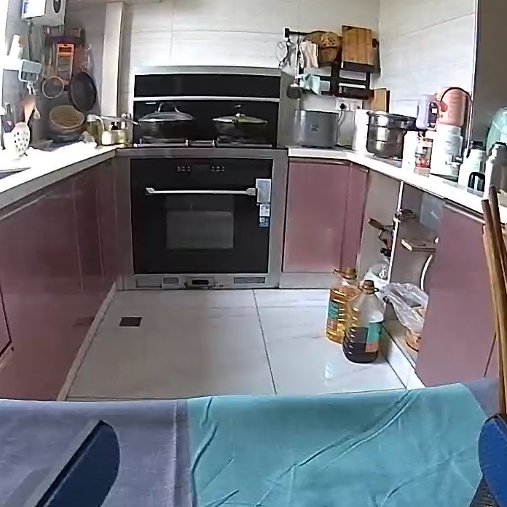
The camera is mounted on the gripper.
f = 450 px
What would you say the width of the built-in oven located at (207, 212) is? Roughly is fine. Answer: 3 feet.
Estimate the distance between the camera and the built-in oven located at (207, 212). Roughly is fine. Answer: 8 feet.
